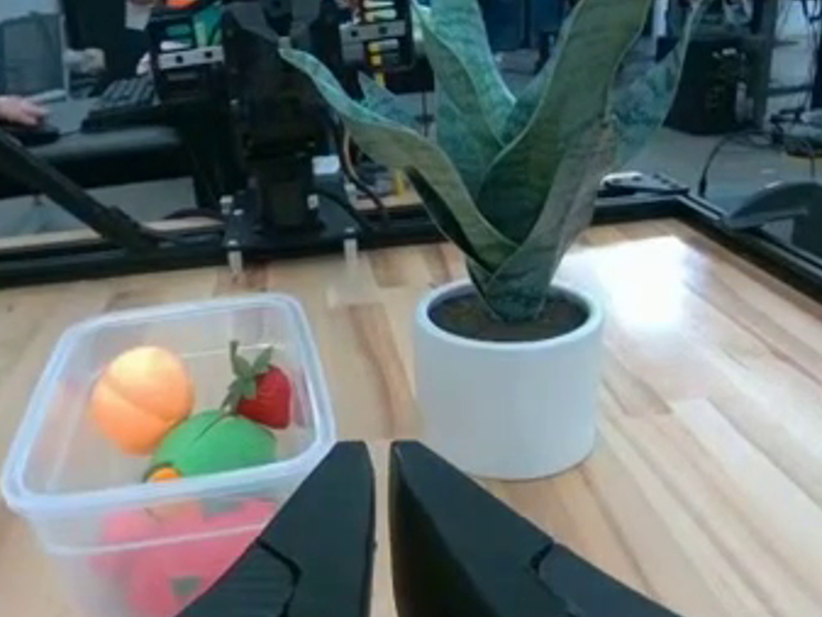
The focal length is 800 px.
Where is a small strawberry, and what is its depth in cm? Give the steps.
Position in the image: (257, 401)
Edge pixels: (257, 421), (264, 351)
Span in the image = sqrt((264 - 257)**2 + (421 - 351)**2) = 70 px
Actual span ~ 3.6 cm
Depth = focal length * actual span / span in the image = 800 * 3.6 / 70 = 41.1 cm
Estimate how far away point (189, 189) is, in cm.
109.4
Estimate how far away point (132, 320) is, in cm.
41.0
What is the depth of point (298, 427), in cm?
41.4
